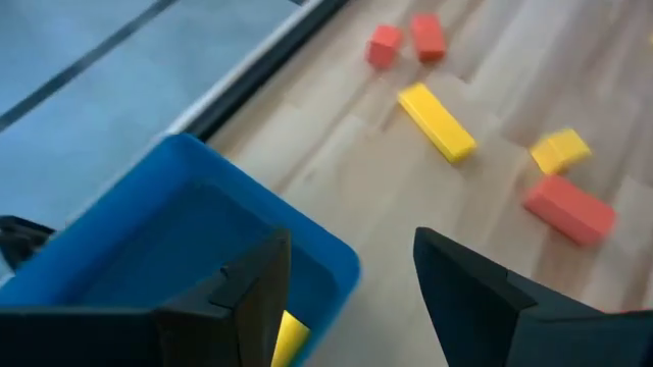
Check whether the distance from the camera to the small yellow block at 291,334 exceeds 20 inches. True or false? False.
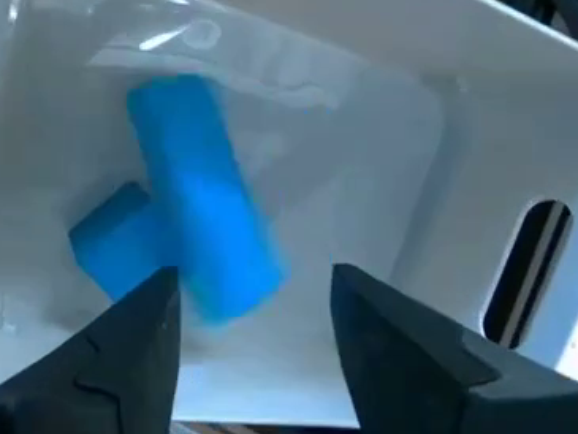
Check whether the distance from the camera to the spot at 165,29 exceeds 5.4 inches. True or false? True.
